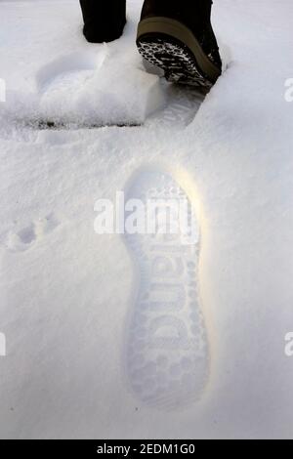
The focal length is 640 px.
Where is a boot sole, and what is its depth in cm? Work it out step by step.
Location: (176, 52)
Endpoints: (140, 22), (213, 83)
Apparent span = √((213 − 140)² + (83 − 22)²) = 95 px
Actual span ≈ 12.3 cm
Distance from the camera = focal length × actual span / apparent span = 640 × 12.3 / 95 = 82.9 cm
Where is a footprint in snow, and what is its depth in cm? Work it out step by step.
Location: (166, 303)
Endpoints: (160, 172), (170, 408)
Apparent span = √((170 − 160)² + (408 − 172)²) = 236 px
Actual span ≈ 26.3 cm
Distance from the camera = focal length × actual span / apparent span = 640 × 26.3 / 236 = 71.3 cm
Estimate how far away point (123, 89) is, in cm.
92.0
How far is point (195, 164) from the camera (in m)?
0.82
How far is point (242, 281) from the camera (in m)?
0.72
